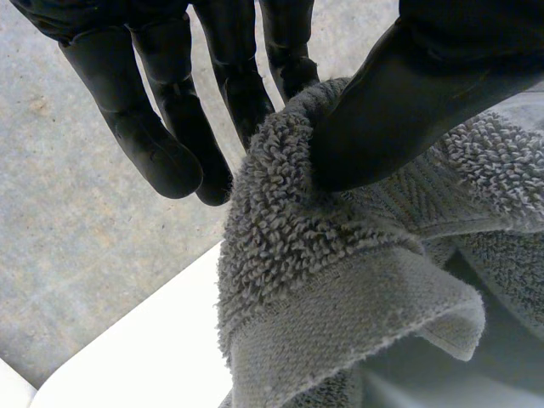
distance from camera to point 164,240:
694 millimetres
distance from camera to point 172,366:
426 millimetres
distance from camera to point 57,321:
629 millimetres
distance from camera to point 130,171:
660 millimetres
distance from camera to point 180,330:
492 millimetres
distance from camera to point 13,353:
606 millimetres
